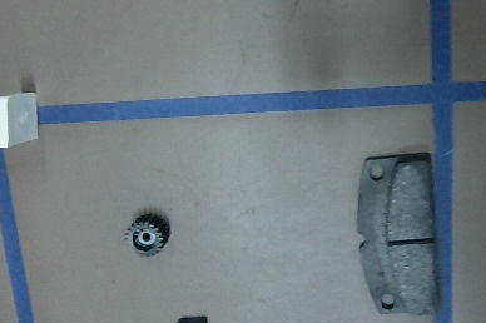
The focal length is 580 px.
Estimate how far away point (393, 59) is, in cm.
30.1
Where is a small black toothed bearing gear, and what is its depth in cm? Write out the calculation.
Pixel: (147, 233)
Endpoints: (133, 249), (165, 217)
Span in pixels = √((165 − 133)² + (249 − 217)²) = 45 px
Physical span ≈ 2.7 cm
Distance from the camera = focal length × physical span ÷ span in pixels = 580 × 2.7 ÷ 45 = 34.8 cm
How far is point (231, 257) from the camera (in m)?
0.329
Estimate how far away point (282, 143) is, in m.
0.314
